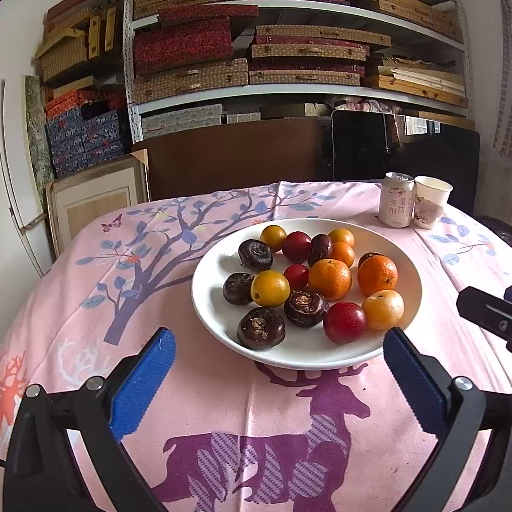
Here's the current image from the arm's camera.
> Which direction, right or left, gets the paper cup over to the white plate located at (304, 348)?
Left
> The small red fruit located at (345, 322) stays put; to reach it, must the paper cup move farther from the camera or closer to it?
Closer
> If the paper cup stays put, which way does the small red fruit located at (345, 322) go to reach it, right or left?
Right
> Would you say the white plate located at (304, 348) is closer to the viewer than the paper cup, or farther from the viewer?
Closer
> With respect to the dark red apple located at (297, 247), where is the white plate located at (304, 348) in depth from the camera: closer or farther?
Closer
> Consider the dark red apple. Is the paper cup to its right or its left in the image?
Right
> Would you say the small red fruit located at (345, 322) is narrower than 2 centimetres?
No
